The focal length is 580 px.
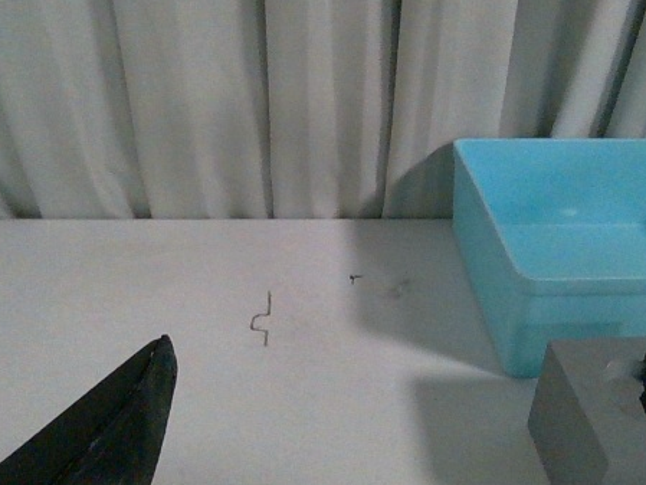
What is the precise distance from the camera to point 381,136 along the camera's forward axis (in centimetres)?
57.2

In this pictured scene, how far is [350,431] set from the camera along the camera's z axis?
0.40 m

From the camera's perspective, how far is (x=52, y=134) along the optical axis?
0.57 metres

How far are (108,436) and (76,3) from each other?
519mm

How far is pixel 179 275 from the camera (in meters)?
0.55

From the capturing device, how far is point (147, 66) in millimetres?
525

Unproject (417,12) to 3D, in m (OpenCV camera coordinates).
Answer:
(0.082, -0.199, 0.488)

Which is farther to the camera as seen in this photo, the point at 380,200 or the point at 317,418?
the point at 380,200

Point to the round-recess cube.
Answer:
(604, 461)

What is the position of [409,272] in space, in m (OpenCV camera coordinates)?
(0.083, 0.029, 0.551)

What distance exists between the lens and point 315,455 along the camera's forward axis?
38.6 centimetres

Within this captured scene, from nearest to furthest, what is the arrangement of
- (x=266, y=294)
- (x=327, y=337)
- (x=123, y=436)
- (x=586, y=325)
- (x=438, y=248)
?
(x=123, y=436), (x=586, y=325), (x=327, y=337), (x=266, y=294), (x=438, y=248)

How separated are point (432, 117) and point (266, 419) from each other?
0.32 meters

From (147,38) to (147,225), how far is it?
20.5 cm

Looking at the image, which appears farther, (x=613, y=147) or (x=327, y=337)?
(x=613, y=147)

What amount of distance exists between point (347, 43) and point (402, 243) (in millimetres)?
207

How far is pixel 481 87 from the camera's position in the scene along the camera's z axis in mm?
537

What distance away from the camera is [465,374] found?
0.44 metres
